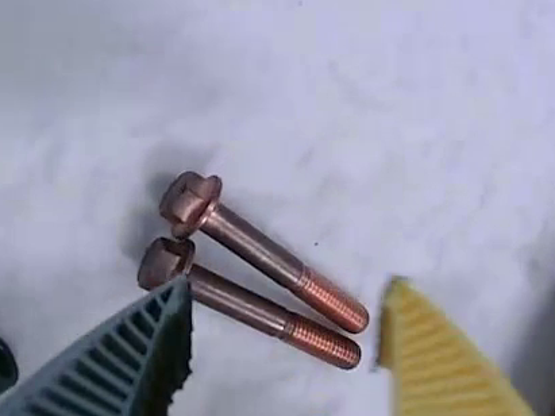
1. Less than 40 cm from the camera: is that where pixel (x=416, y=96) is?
Yes
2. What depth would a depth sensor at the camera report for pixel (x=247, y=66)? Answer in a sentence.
The camera sees pixel (x=247, y=66) at a depth of 17.9 cm.
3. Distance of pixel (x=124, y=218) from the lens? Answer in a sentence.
From where the picture was taken, pixel (x=124, y=218) is about 18.0 cm away.
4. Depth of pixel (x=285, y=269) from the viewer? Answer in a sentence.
The photo places pixel (x=285, y=269) at a depth of 18.5 cm.
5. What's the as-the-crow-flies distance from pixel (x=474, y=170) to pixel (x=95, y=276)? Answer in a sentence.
The distance of pixel (x=474, y=170) from pixel (x=95, y=276) is about 12.5 cm.
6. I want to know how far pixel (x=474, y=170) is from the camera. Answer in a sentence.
The range from the camera to pixel (x=474, y=170) is 20.4 cm.
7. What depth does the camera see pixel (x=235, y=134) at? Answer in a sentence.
The z-distance from the camera to pixel (x=235, y=134) is 18.3 cm.
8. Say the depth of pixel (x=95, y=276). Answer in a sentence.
Pixel (x=95, y=276) lies at roughly 18.2 cm from the camera.
